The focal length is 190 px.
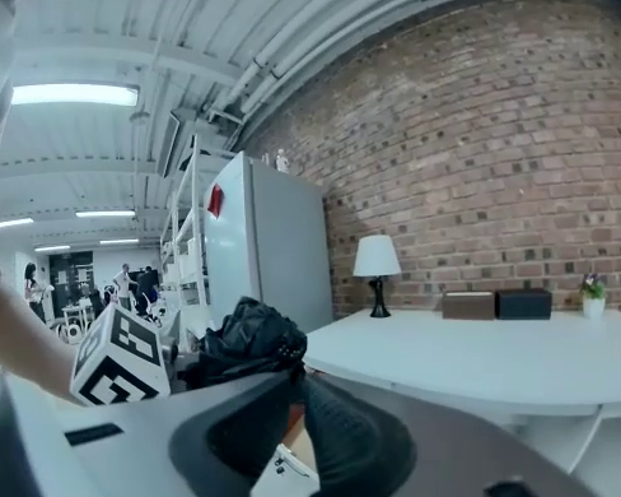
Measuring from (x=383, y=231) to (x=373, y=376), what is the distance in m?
0.77

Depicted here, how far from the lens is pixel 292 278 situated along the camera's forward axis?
2.963ft

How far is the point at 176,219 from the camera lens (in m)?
1.81

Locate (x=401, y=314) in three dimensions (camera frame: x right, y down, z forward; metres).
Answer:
(0.433, 0.299, 0.828)

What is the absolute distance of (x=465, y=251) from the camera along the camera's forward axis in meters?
0.72

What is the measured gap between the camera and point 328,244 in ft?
4.05

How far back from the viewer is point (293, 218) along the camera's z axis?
970 millimetres

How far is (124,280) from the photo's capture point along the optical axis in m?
4.01

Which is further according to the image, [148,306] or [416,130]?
[148,306]

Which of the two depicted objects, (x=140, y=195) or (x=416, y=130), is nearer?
(x=416, y=130)

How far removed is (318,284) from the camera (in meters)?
1.05

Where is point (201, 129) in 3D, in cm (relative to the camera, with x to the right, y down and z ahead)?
(-114.6, -132.5, 177.9)

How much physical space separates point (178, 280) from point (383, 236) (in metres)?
1.93

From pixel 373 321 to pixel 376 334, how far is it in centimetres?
14.9

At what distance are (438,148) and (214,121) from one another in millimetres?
2066

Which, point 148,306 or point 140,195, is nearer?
point 140,195

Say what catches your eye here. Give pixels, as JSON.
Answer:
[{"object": "umbrella", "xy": [248, 333]}]

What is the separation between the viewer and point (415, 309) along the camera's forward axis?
854 millimetres
